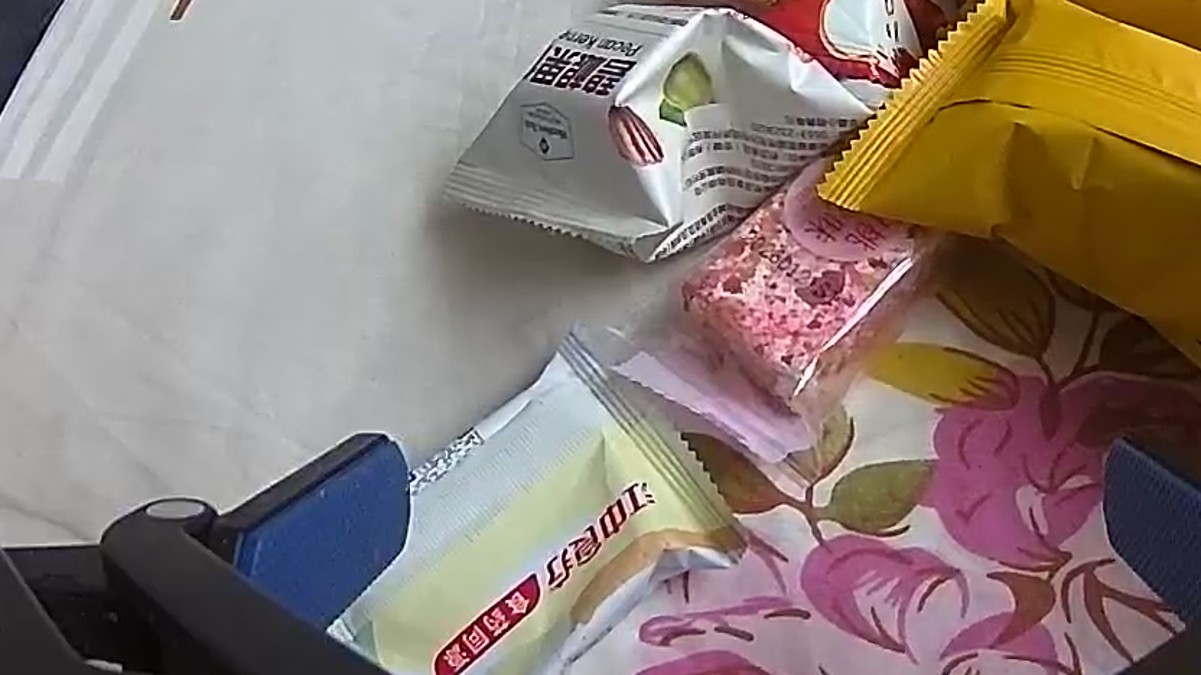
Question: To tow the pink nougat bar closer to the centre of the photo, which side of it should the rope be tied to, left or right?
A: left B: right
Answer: A

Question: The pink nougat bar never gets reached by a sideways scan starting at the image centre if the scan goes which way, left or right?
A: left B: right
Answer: A

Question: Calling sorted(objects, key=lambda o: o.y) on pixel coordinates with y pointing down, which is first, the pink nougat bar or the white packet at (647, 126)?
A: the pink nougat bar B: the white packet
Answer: B

